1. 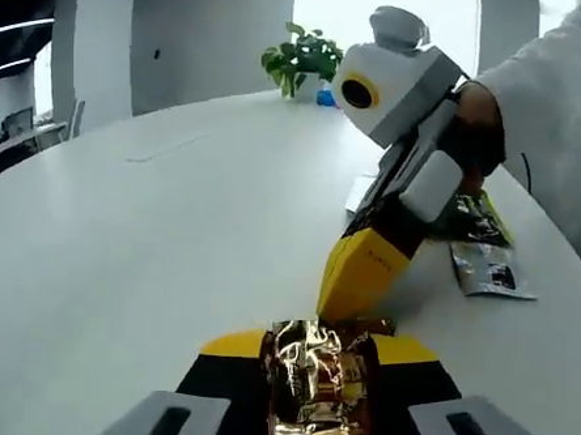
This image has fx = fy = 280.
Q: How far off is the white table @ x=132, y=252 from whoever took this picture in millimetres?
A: Roughly 187 mm
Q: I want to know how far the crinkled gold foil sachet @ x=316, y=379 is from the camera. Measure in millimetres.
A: Roughly 93 mm
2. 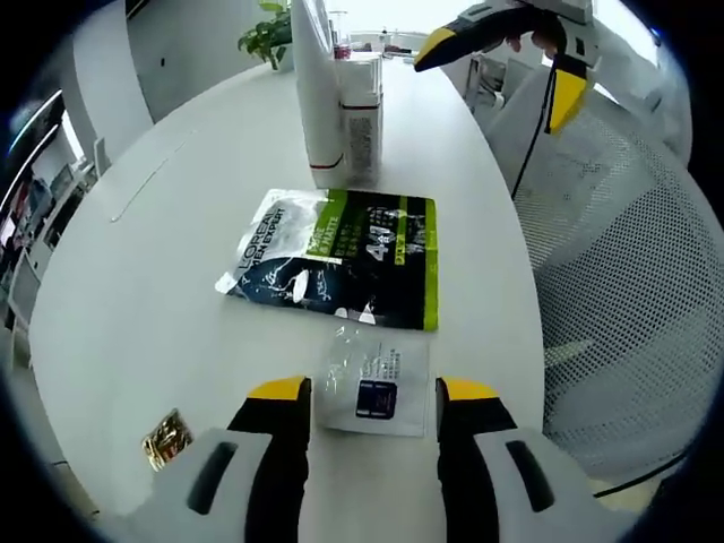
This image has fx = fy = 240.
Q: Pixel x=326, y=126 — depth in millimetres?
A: Roughly 156 mm
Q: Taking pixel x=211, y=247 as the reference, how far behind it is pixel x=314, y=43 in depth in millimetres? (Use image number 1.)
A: Roughly 780 mm
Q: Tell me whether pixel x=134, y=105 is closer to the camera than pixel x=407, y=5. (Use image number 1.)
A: No
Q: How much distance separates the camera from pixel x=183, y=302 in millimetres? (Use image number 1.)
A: Roughly 148 mm
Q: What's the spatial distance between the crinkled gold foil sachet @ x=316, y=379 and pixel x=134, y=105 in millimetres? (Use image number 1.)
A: Roughly 4112 mm
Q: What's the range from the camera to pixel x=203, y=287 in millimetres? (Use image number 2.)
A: Roughly 164 mm
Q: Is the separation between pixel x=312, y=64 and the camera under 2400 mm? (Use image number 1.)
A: Yes
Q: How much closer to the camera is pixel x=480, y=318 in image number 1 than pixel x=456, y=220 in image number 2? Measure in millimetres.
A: 72 mm
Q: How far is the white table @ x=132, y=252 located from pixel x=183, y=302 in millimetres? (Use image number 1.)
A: Roughly 74 mm
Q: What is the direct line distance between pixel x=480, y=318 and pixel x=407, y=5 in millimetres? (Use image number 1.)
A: Roughly 2777 mm
